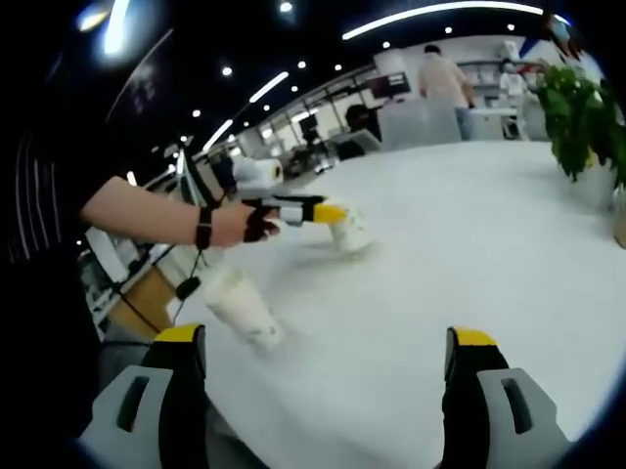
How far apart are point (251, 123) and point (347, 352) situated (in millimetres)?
6109

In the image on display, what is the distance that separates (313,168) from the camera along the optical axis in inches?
210.20

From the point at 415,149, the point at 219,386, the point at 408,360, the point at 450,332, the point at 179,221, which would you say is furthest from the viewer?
the point at 415,149

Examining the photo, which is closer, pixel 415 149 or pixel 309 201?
pixel 309 201

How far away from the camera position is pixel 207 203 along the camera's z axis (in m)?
0.75

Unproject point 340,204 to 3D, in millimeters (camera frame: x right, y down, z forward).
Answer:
(26, -51, 314)

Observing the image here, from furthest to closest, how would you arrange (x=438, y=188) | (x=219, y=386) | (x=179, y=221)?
(x=438, y=188)
(x=179, y=221)
(x=219, y=386)

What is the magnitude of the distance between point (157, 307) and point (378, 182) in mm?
2062

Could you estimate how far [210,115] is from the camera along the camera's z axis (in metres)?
3.87

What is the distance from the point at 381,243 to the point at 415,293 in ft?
0.46

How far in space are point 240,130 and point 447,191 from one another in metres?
5.97

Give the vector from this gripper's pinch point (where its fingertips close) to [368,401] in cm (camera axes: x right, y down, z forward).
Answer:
(3.3, 10.7, 2.9)

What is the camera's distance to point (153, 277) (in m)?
1.47

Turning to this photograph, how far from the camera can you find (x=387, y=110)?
0.94 m

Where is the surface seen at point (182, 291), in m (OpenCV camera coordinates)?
(-0.420, 0.159, 0.500)

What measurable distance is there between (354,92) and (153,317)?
6111 millimetres

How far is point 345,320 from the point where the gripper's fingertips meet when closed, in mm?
146

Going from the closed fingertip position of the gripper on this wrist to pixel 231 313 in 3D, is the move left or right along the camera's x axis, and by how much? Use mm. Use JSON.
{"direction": "left", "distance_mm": 121}

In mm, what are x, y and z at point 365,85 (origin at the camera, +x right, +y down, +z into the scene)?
(1099, -4042, 4322)

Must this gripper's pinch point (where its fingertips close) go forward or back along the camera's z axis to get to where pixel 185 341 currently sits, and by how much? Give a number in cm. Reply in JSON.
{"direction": "back", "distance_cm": 5.3}

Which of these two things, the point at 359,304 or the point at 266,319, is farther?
the point at 359,304

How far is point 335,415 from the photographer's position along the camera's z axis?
15.3 centimetres

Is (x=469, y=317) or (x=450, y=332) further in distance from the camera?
(x=469, y=317)

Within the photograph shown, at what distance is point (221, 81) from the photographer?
2.81 m

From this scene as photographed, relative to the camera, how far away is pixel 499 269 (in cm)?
20.9

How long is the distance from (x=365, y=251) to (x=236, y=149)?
5975mm

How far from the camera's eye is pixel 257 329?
0.804 feet
